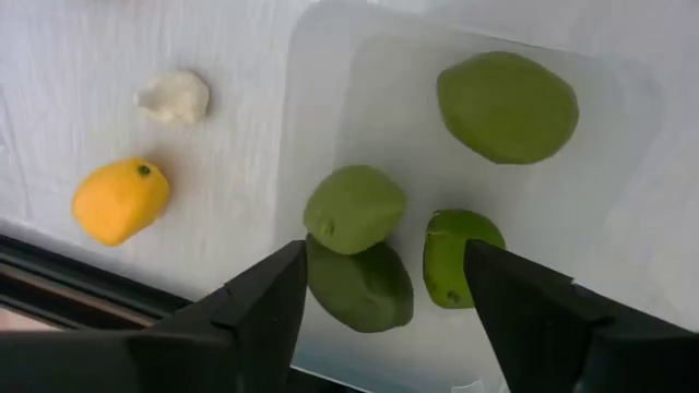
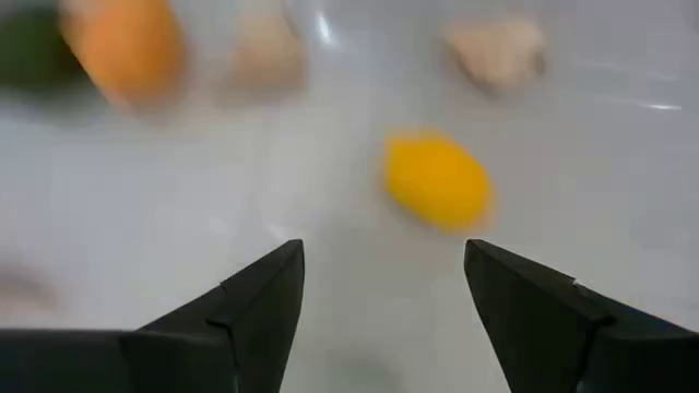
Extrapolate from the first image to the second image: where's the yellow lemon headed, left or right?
Right
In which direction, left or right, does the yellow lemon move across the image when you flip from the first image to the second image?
Right
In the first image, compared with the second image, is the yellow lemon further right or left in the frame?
Left
